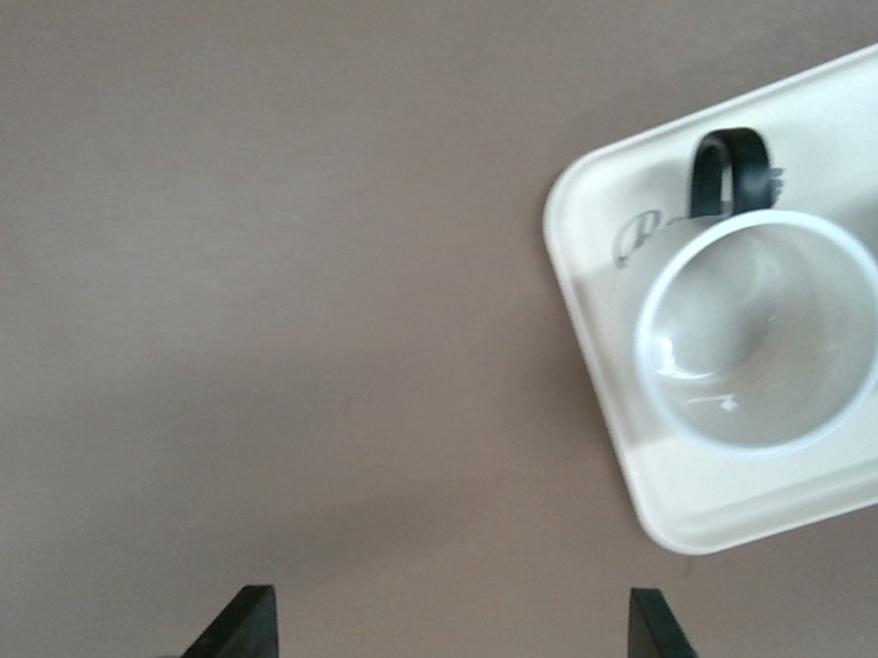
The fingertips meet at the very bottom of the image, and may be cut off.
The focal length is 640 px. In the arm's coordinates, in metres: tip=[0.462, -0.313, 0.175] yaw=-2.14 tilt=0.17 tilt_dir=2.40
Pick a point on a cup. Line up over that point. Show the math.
Cup: pixel (765, 333)
Where the gripper would land: (482, 414)
Offset right in the image ~ 0.145 m
Offset up in the image ~ 0.043 m
Image right, in the arm's axes = (cos(yaw), sin(yaw)) = (cos(-2.14), sin(-2.14)) = (-0.539, -0.842)
Image up, in the arm's axes = (-sin(yaw), cos(yaw)) = (0.842, -0.539)
Move = offset right * image right + offset up * image up = 0.145 * (-0.539, -0.842) + 0.043 * (0.842, -0.539) = (-0.042, -0.145) m
Target = tip + move = (0.462, -0.313) + (-0.042, -0.145) = (0.420, -0.458) m
Length of the move = sqrt((-0.042)**2 + (-0.145)**2) = 0.151 m
Already lined up (within 0.02 m)? 0.151 >= 0.02, so no
